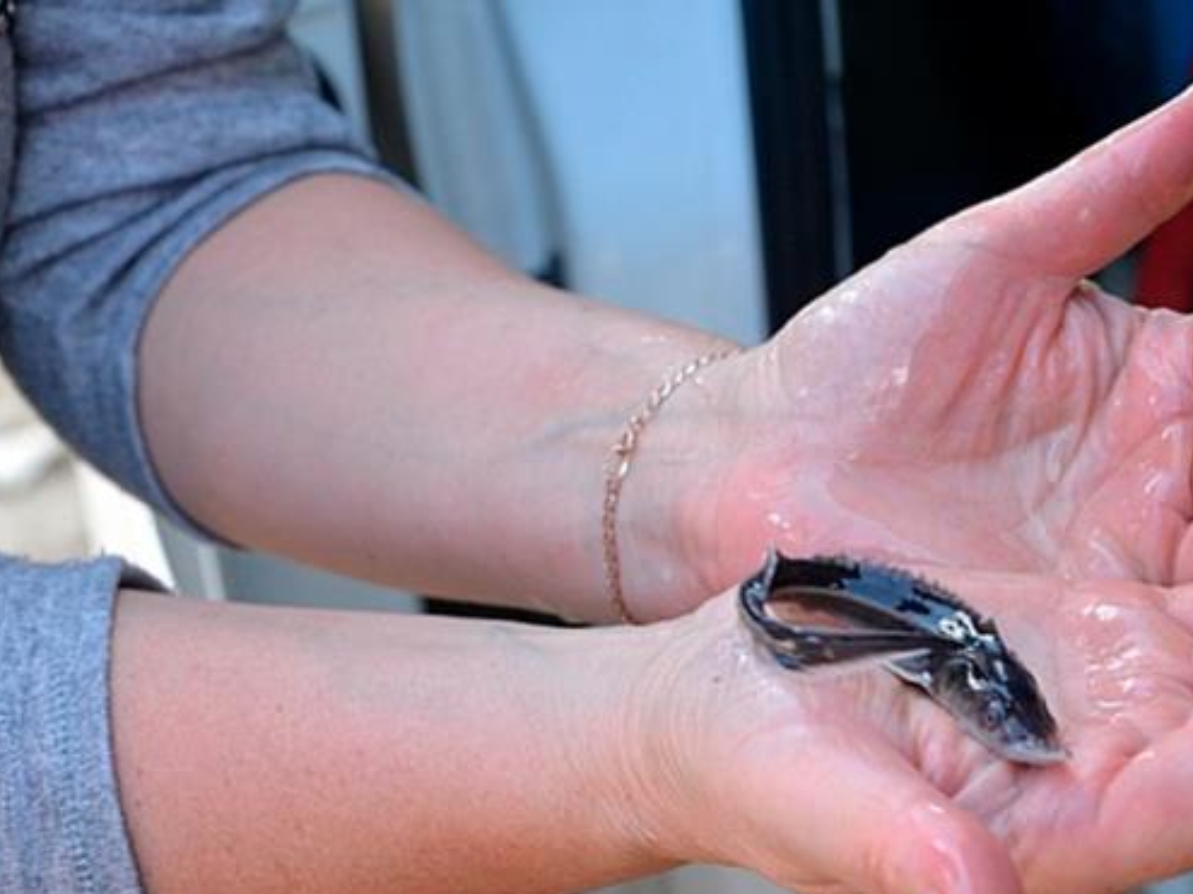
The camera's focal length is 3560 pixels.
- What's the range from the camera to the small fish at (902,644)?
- approximately 70.3 cm
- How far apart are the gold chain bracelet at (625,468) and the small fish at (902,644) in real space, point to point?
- approximately 12.4 cm
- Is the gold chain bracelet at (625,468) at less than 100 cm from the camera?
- yes
